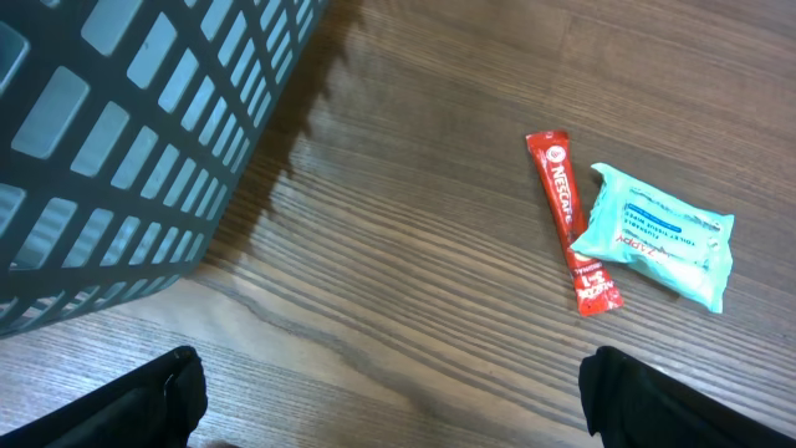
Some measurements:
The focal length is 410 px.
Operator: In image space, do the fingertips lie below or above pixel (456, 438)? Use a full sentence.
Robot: In the image, the fingertips are above pixel (456, 438).
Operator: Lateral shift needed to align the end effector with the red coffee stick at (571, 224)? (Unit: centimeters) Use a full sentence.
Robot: The side offset from the fingertips to the red coffee stick at (571, 224) works out to 13.9 cm to the right.
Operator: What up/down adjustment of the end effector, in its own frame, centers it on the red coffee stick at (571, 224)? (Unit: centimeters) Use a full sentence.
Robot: The TCP, moving up or down in gripper coordinates to center on the red coffee stick at (571, 224), needs to go 7.1 cm down.
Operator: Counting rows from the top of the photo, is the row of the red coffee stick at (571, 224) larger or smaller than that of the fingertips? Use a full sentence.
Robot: The row number is smaller for the red coffee stick at (571, 224).
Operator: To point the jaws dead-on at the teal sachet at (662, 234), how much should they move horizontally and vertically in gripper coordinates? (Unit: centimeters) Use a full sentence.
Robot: Aligning the claw with the teal sachet at (662, 234) in the end effector's frame takes 20.1 cm to the right and 6.9 cm down.
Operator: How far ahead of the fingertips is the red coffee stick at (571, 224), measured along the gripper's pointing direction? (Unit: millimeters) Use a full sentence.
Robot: Measured along the approach axis, the fingertips are short of the red coffee stick at (571, 224) by 222 mm.
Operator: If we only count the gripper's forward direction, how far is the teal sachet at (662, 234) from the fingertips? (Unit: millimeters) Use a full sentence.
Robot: The remaining forward travel before the fingers are even with the teal sachet at (662, 234) is 202 mm.
